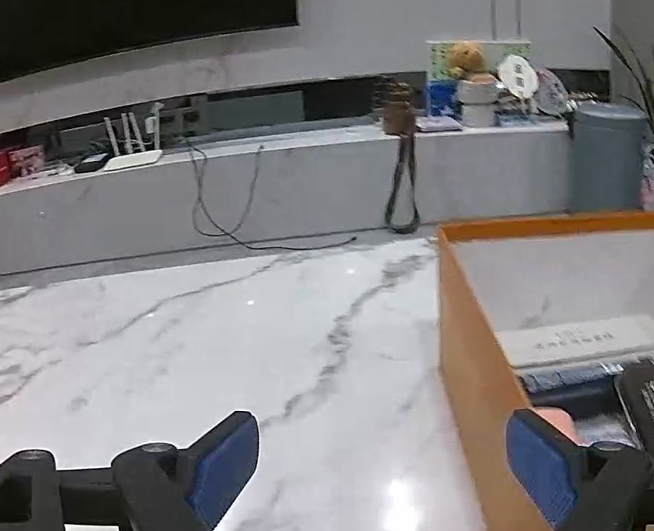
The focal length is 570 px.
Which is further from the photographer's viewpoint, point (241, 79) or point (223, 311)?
point (241, 79)

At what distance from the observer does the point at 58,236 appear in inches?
71.07

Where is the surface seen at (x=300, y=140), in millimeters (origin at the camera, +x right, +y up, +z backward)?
(-88, 402, -1818)

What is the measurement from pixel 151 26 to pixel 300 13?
1.641 feet

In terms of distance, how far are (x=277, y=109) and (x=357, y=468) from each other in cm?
179.9

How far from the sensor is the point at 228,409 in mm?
390

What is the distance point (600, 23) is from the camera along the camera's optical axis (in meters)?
1.82

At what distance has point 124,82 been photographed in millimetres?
1863

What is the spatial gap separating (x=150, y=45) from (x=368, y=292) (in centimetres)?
156.0

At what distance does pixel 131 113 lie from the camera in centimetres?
191.0

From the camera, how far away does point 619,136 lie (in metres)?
1.54

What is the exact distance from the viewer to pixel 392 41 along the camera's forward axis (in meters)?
1.86

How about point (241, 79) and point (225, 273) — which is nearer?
point (225, 273)

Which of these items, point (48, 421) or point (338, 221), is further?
point (338, 221)

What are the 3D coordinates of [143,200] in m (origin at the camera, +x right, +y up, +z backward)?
(-0.596, 0.213, -1.777)

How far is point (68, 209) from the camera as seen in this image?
177.1 centimetres

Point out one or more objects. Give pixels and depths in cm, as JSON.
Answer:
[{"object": "TV bench", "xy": [113, 215], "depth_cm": 178.9}, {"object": "marble table", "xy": [152, 357], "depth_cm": 46.7}]

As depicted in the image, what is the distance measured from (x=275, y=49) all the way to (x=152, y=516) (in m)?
1.95
